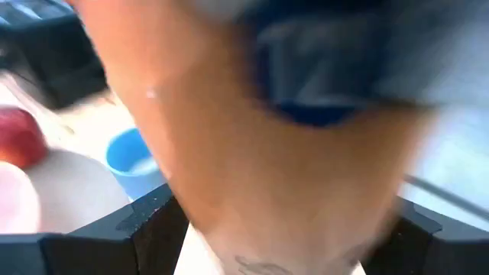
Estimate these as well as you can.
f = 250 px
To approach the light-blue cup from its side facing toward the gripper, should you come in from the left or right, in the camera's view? right
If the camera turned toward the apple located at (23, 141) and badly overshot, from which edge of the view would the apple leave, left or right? right
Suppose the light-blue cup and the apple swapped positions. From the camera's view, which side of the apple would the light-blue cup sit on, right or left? left
